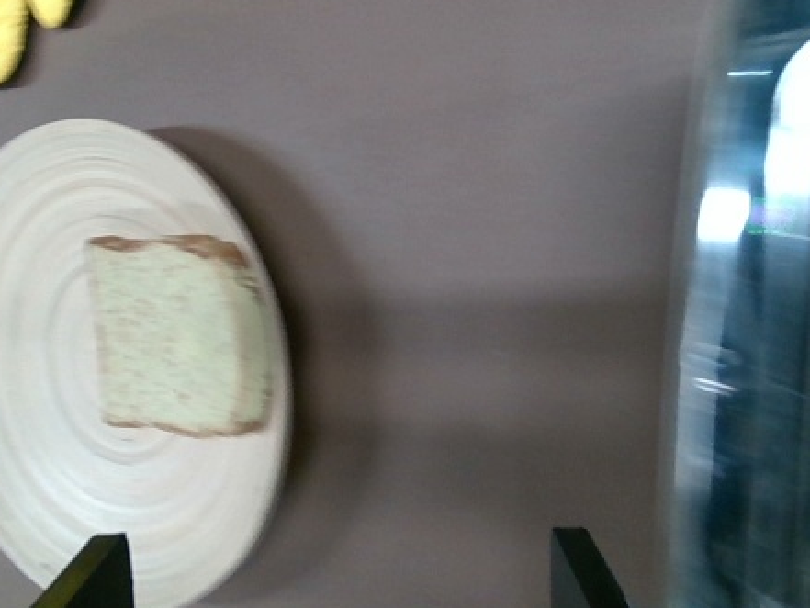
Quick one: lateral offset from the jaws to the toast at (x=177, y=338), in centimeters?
left by 10.2
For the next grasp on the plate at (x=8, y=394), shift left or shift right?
left
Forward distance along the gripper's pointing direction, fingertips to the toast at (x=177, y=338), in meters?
0.226
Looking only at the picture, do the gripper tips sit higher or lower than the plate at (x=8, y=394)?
lower
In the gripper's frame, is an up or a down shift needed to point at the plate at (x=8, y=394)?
down
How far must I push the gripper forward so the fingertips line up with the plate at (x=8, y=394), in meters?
0.322
